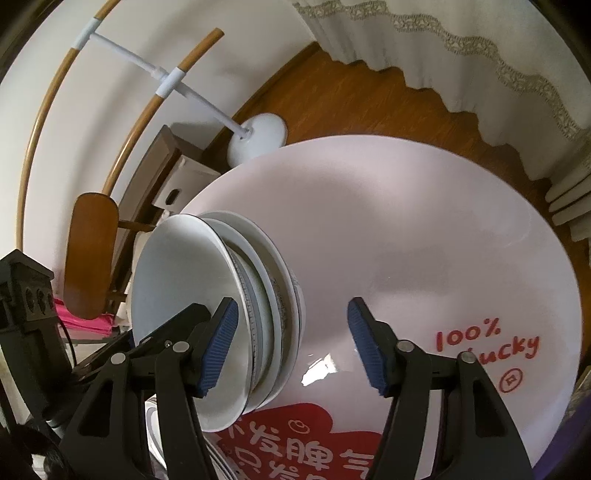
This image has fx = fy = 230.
camera-to-point column 460, row 120 distance:
640 mm.
range to point column 252, row 116:
1182 mm.
foreground pick, point column 371, row 391 vs point column 287, row 240:
Point column 371, row 391.
depth of point column 266, row 75:
1078 mm.
